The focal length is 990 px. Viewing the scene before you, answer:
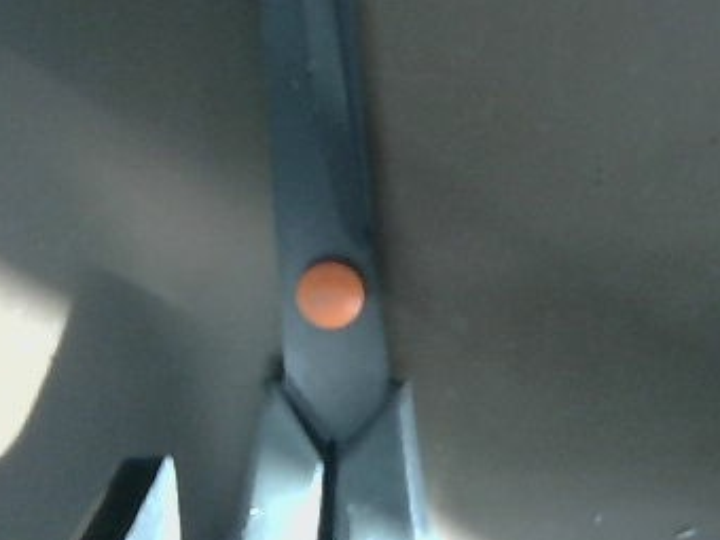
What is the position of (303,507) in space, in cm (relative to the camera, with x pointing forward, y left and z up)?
(15.4, 0.9, -3.6)

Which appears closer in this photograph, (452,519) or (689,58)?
(689,58)

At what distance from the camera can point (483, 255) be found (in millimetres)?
148

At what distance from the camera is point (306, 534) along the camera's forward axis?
0.155 metres

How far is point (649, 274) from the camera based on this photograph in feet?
0.483

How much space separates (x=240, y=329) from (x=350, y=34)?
4.8cm

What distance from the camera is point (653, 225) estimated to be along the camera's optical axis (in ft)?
0.476

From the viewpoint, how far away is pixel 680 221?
0.475ft

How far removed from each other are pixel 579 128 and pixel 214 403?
0.070 metres

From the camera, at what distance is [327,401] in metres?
0.153

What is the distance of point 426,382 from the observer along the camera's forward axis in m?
0.154

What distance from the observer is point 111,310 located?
0.154 meters

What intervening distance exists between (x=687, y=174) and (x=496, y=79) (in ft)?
0.103

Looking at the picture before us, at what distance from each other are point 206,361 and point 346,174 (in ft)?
0.123

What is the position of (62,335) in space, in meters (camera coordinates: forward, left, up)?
(0.156, 0.046, -0.010)

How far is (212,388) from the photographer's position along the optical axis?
157mm

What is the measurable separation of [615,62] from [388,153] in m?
0.035

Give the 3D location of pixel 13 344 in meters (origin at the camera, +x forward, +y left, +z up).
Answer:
(0.156, 0.054, -0.011)

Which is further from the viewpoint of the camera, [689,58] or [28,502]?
[28,502]
